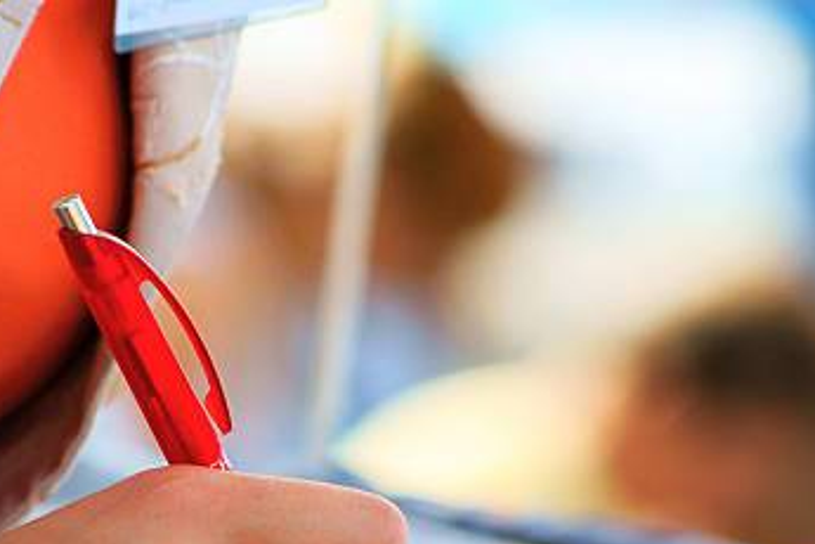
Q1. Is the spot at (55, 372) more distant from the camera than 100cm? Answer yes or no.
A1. no

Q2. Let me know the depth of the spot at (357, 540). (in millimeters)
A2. The distance between the lens and the spot at (357, 540) is 433mm.

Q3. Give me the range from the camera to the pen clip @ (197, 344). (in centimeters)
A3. The pen clip @ (197, 344) has a depth from the camera of 47.7cm.

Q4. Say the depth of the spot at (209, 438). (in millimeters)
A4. Looking through the camera, the spot at (209, 438) is about 467mm away.

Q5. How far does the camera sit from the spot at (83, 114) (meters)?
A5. The spot at (83, 114) lies at roughly 0.589m from the camera.

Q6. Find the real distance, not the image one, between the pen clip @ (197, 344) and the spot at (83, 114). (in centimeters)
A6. The spot at (83, 114) lies at a distance from the pen clip @ (197, 344) of about 13.2cm.

